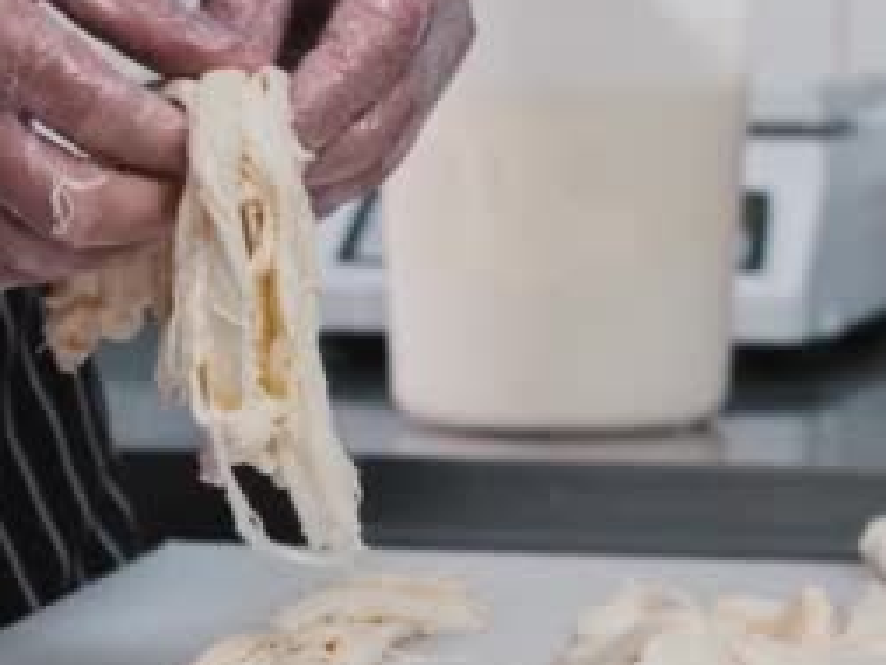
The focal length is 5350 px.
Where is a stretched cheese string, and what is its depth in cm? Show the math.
Position in the image: (236, 313)
Endpoints: (190, 82), (281, 554)
Apparent span = √((281 − 190)² + (554 − 82)²) = 481 px
Physical span ≈ 14.5 cm
Distance = focal length × physical span ÷ apparent span = 5350 × 14.5 ÷ 481 = 161.3 cm
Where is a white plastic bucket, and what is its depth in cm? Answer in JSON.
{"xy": [579, 148], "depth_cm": 202.1}
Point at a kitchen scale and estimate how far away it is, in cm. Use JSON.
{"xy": [782, 232], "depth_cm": 221.4}
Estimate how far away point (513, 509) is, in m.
2.005
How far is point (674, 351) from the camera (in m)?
2.064
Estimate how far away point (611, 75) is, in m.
2.014
